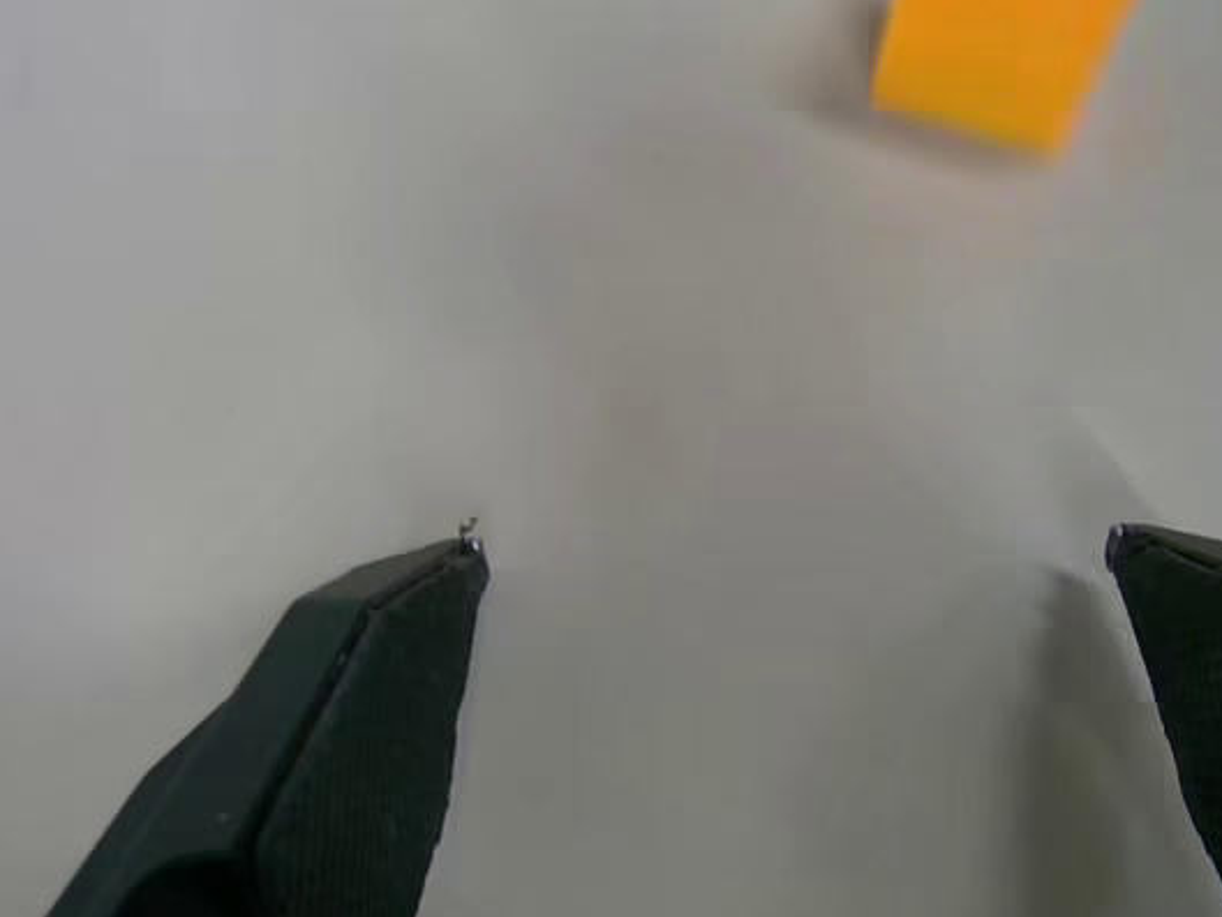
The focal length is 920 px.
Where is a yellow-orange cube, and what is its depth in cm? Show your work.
Location: (1003, 45)
Edge pixels: (874, 60), (1105, 60)
Size in the image = 1105 − 874 = 231 px
Actual size ≈ 3.2 cm
Depth = focal length × actual size / size in the image = 920 × 3.2 / 231 = 12.7 cm
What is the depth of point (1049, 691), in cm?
10.2
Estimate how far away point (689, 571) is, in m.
0.107
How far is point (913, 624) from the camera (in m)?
0.105
